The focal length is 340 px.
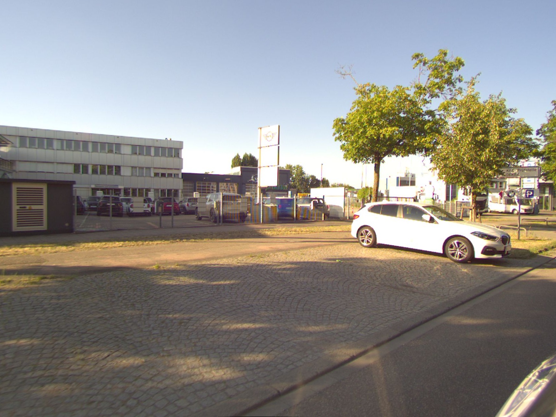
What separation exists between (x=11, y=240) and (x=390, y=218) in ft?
36.5

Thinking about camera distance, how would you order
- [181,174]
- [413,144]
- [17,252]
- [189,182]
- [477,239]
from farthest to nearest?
[189,182], [181,174], [413,144], [477,239], [17,252]

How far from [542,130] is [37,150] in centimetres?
6302

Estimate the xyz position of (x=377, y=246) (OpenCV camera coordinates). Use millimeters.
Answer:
(3061, 1114, 10766)

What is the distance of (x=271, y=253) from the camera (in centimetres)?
906

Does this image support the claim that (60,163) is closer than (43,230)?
No

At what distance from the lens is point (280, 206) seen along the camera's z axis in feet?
70.2

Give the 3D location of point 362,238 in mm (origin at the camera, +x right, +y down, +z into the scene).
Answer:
(2666, 905, 11041)

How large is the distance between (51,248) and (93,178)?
5389 cm

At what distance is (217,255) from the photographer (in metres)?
8.28

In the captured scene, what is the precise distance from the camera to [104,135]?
185ft

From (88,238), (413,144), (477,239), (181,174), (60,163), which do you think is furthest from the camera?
(181,174)

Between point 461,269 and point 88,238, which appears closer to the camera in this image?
point 461,269

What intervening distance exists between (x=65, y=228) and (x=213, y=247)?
6075mm

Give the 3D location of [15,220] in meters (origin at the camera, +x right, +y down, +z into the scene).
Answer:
(-8.54, 0.39, 10.84)

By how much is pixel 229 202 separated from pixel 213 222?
143cm

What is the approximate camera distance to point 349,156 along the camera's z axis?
18985 millimetres

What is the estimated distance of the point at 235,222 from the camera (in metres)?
18.2

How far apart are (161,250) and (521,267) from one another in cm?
871

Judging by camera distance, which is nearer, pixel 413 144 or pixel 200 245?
pixel 200 245

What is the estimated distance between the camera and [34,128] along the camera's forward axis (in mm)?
51745

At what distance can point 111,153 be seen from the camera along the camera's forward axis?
57.1 m

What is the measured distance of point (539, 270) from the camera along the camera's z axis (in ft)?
27.3
